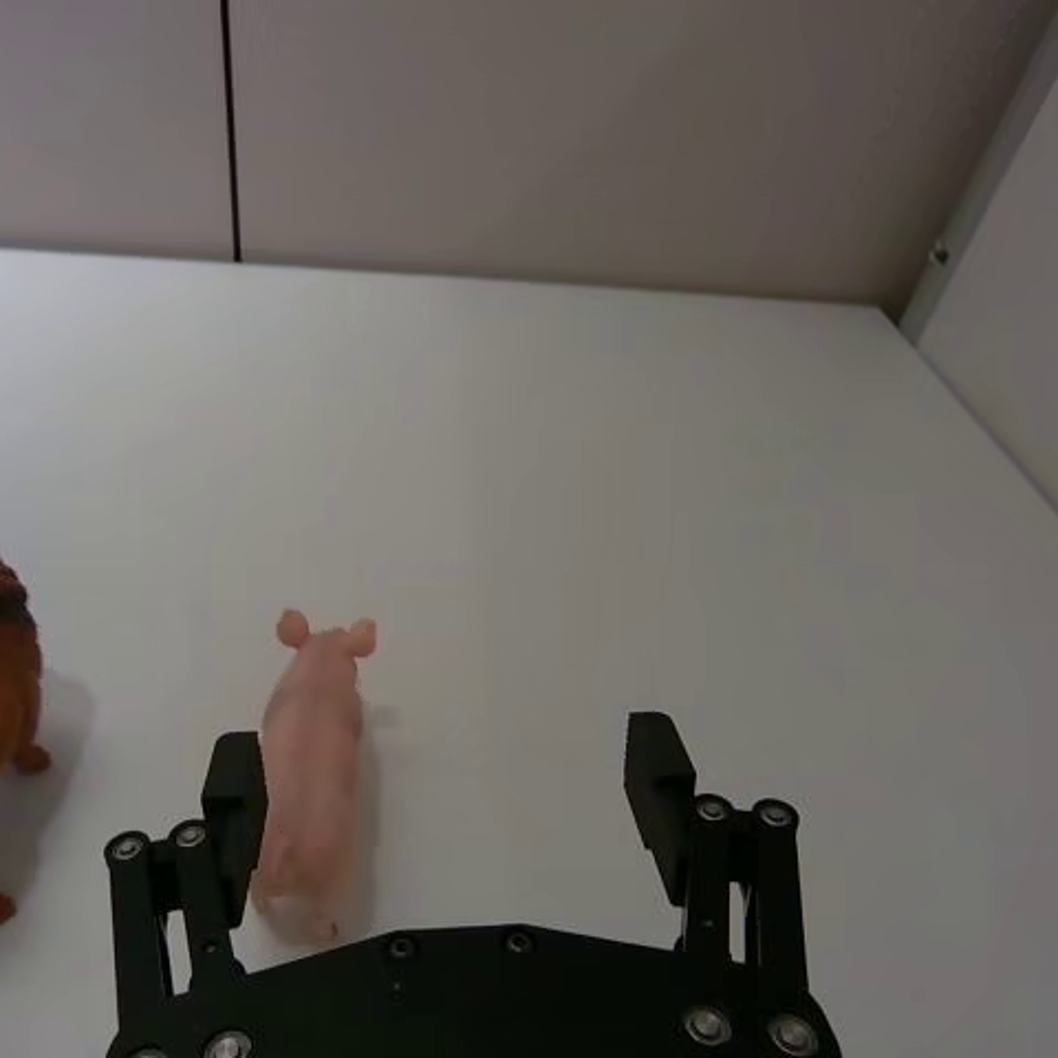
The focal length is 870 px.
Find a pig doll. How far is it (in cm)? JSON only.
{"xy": [303, 887], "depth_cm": 23.7}
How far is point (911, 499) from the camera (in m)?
0.423
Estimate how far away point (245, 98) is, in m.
0.483
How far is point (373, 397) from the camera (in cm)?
44.3
